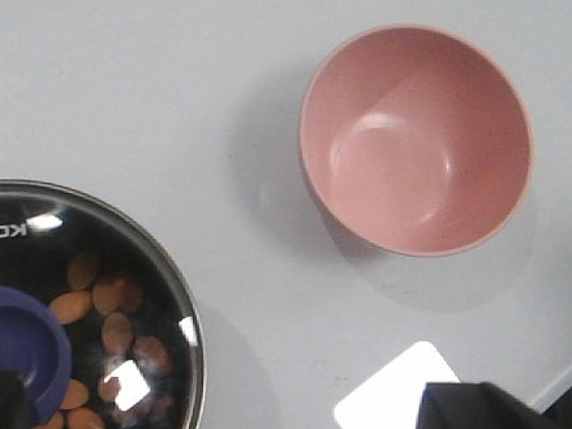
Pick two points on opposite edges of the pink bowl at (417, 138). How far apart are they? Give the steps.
Real size ≈ 13.3 cm
Opposite edges: (415, 28), (415, 254)
Size in the image = 254 - 28 = 226 px
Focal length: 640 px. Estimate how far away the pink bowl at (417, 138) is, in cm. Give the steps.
Distance = focal length × real size / size in the image = 640 × 13.3 / 226 = 37.7 cm
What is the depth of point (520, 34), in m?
0.441
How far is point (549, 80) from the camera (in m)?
0.438
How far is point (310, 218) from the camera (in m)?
0.399
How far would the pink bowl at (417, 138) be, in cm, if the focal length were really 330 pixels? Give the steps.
Distance = focal length × real size / size in the image = 330 × 13.3 / 226 = 19.4 cm
